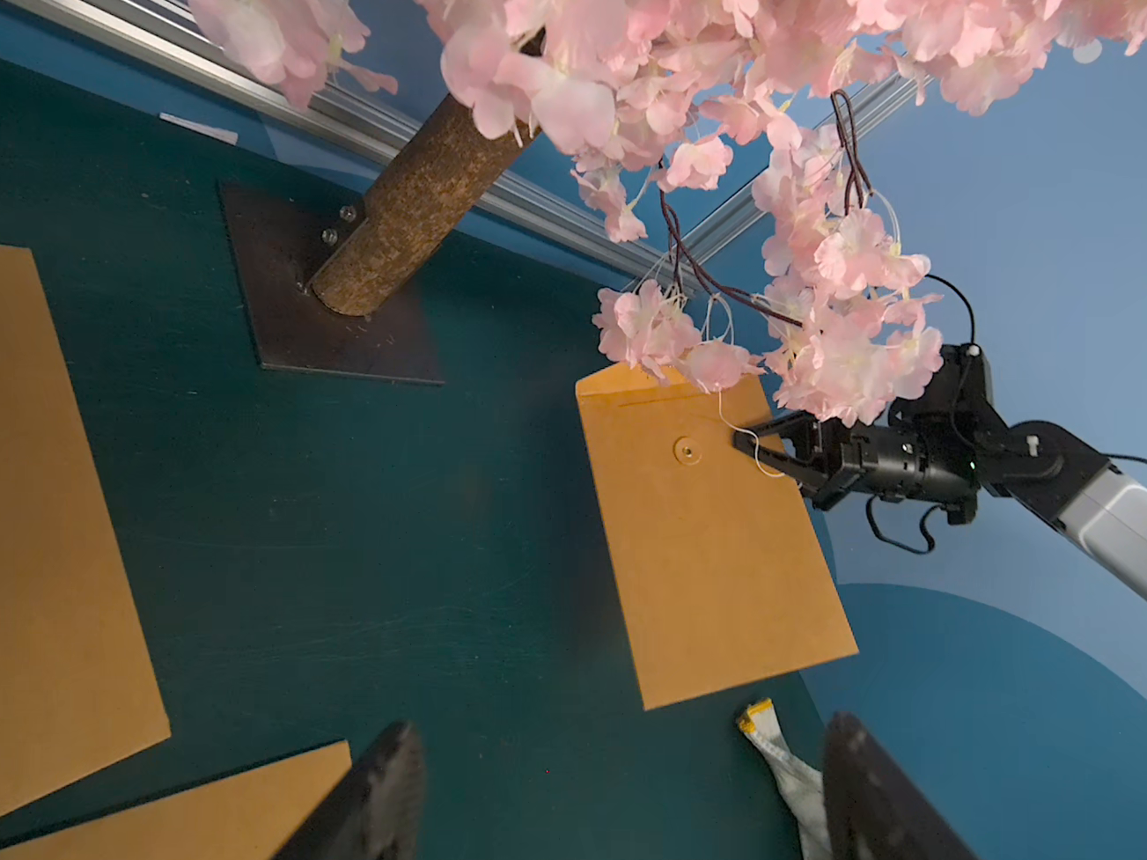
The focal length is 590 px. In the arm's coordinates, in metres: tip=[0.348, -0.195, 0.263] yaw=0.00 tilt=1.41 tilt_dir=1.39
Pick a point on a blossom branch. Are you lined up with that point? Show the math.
Blossom branch: pixel (843, 330)
Spot straight below the gripper: below the image
Offset right in the image ≈ 0.130 m
Offset up in the image ≈ 0.205 m
Image right, in the arm's axes = (cos(yaw), sin(yaw)) = (cos(0.00), sin(0.00)) = (1.000, 0.000)
Image up, in the arm's axes = (-sin(yaw), cos(yaw)) = (0.000, 1.000)
Move = offset right × image right + offset up × image up = 0.130 × (1.000, 0.000) + 0.205 × (0.000, 1.000) = (0.130, 0.205) m
Target = tip + move = (0.348, -0.195) + (0.130, 0.205) = (0.478, 0.010) m
Length of the move = √(0.130² + 0.205²) = 0.243 m
Lined up (within 0.02 m)? 0.243 ≥ 0.02, so no
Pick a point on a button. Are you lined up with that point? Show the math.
Button: pixel (687, 449)
Spot straight below the gripper: below the image
Offset right in the image ≈ 0.227 m
Offset up in the image ≈ 0.305 m
Image right, in the arm's axes = (cos(yaw), sin(yaw)) = (cos(0.00), sin(0.00)) = (1.000, 0.000)
Image up, in the arm's axes = (-sin(yaw), cos(yaw)) = (0.000, 1.000)
Move = offset right × image right + offset up × image up = 0.227 × (1.000, 0.000) + 0.305 × (0.000, 1.000) = (0.227, 0.305) m
Target = tip + move = (0.348, -0.195) + (0.227, 0.305) = (0.575, 0.110) m
Length of the move = √(0.227² + 0.305²) = 0.380 m
Lined up (within 0.02 m)? 0.380 ≥ 0.02, so no
